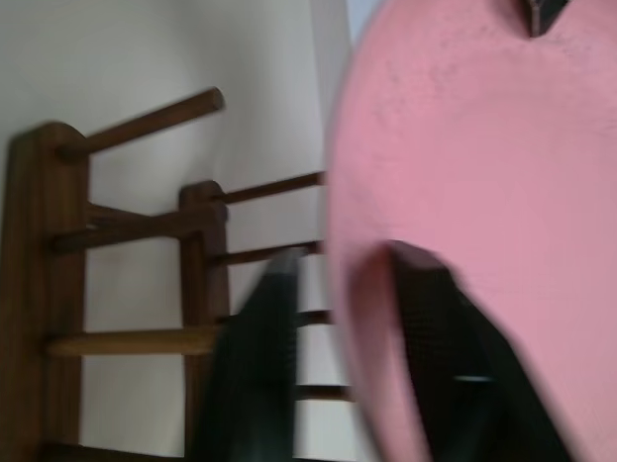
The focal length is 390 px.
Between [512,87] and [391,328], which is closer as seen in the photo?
[391,328]

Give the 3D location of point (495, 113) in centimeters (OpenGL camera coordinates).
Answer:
(6.8, 4.3, -14.1)

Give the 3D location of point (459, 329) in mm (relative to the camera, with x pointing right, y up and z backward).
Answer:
(27, -17, -69)

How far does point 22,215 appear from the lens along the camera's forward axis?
14.0 cm

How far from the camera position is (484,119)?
136mm

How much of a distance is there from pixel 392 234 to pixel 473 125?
0.056m

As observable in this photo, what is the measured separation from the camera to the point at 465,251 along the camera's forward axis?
0.388 ft

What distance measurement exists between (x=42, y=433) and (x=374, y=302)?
13.2cm

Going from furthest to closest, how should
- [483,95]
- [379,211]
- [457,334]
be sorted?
[483,95]
[379,211]
[457,334]

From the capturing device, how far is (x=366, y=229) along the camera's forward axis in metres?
0.095

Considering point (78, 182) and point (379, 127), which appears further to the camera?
point (78, 182)

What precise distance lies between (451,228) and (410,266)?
0.142ft

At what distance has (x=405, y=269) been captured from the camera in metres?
0.083

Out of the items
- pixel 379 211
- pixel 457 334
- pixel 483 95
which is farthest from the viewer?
pixel 483 95

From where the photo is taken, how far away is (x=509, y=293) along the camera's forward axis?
122mm

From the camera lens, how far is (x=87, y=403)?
0.510 feet

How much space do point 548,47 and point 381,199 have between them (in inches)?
3.85

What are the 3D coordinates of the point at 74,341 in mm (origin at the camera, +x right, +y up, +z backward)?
(-84, -40, -138)

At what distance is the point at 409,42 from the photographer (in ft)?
0.383

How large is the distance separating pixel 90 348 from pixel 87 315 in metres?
0.030

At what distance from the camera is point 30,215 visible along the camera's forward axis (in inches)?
5.54
